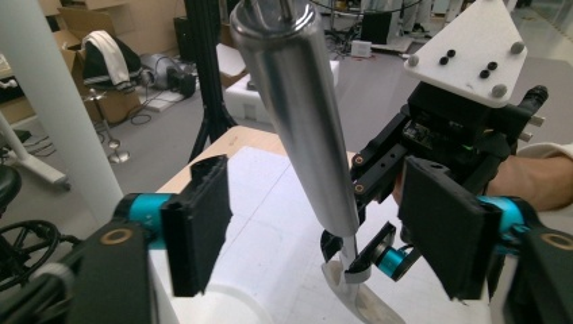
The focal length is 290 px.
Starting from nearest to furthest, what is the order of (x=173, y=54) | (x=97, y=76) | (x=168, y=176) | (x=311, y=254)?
(x=311, y=254)
(x=168, y=176)
(x=97, y=76)
(x=173, y=54)

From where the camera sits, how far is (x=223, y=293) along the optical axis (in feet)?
1.30

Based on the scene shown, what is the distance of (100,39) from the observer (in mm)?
1727

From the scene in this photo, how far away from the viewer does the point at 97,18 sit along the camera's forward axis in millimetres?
1923

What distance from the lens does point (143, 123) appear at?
6.707 ft

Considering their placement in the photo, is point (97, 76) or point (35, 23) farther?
point (97, 76)

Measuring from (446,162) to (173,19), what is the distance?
3387mm

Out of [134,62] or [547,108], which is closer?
[134,62]

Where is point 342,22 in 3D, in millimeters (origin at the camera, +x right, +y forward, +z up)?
(799, 4177, 2002)

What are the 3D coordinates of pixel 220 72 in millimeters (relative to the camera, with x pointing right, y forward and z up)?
(-555, 2473, 760)

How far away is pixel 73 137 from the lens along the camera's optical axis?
0.14m

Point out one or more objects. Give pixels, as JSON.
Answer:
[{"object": "handle", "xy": [302, 115]}]

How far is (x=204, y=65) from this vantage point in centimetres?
132.8

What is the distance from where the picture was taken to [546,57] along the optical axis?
3.21m

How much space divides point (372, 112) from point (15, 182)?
1996mm

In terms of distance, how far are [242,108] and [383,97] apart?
45.12 inches

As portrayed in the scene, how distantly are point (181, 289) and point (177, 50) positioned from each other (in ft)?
11.62

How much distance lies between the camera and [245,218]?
51.8 centimetres
